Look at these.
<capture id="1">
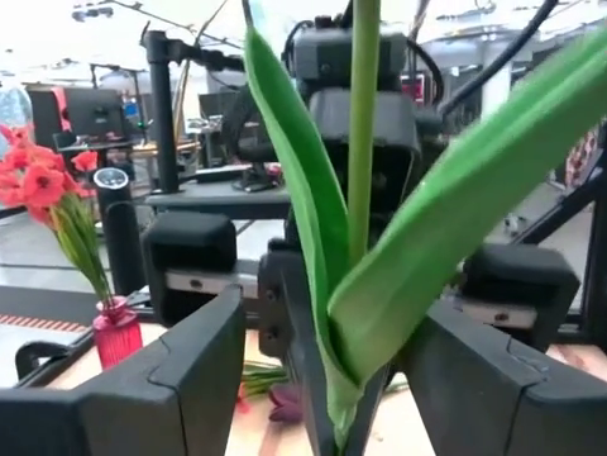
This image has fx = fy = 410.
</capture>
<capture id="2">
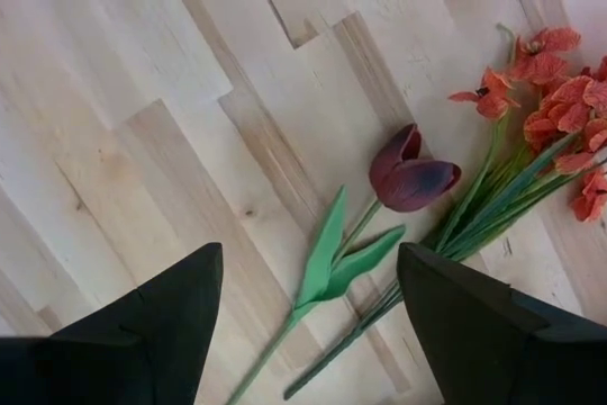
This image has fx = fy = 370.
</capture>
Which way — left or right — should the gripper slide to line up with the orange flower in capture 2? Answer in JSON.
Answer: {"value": "right"}
